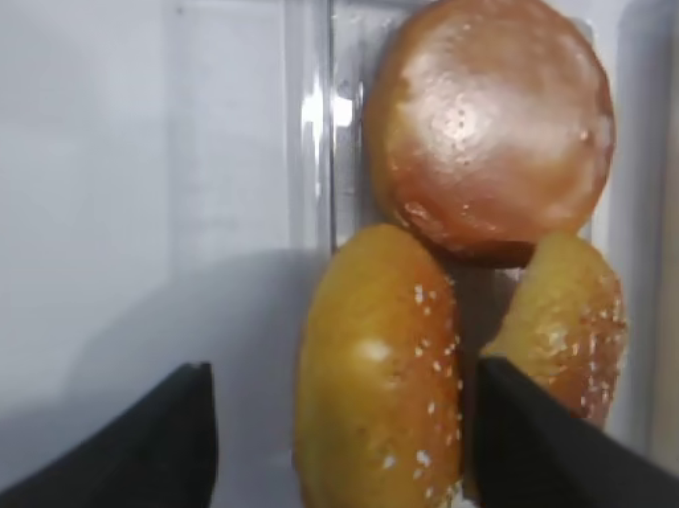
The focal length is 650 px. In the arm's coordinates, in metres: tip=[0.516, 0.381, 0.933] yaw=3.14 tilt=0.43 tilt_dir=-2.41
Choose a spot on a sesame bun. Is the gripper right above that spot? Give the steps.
Sesame bun: at (379, 390)
Going straight down, the gripper lands at: (311, 402)
Offset right in the picture: about 0.015 m
Offset up in the picture: about 0.002 m
Picture right, in the arm's axes = (cos(yaw), sin(yaw)) = (cos(3.14), sin(3.14)) = (-1.000, 0.002)
Picture up, in the arm's axes = (-sin(yaw), cos(yaw)) = (-0.002, -1.000)
Move = offset right * picture right + offset up * picture up = 0.015 * (-1.000, 0.002) + 0.002 * (-0.002, -1.000) = (-0.015, -0.002) m
Goal = tip + move = (0.516, 0.381) + (-0.015, -0.002) = (0.501, 0.379) m
Length of the move = sqrt((-0.015)^2 + (-0.002)^2) = 0.015 m
Lined up (within 0.02 m)? 0.015 < 0.02, so yes
